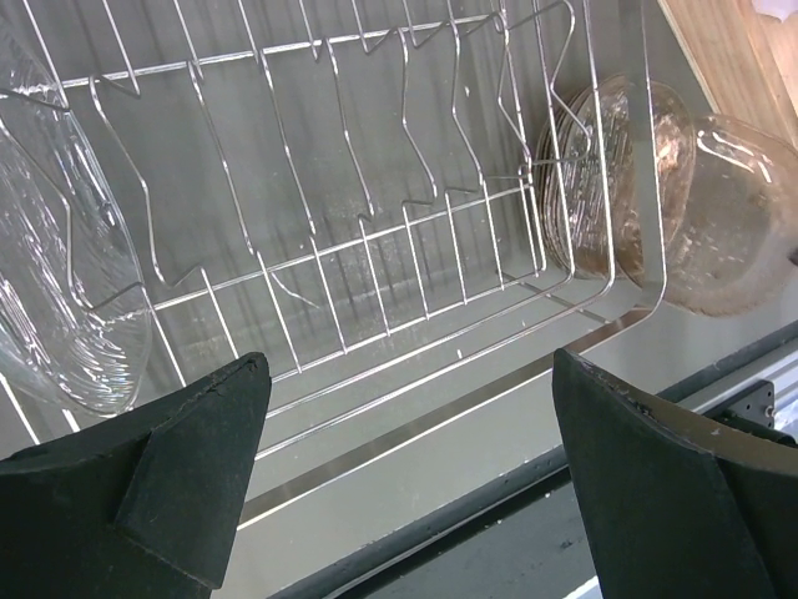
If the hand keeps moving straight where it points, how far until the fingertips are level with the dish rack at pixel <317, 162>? 17.2 centimeters.
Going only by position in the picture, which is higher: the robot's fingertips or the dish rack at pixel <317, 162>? The dish rack at pixel <317, 162>.
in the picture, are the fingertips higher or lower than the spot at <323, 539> Higher.
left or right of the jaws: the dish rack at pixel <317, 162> Left.
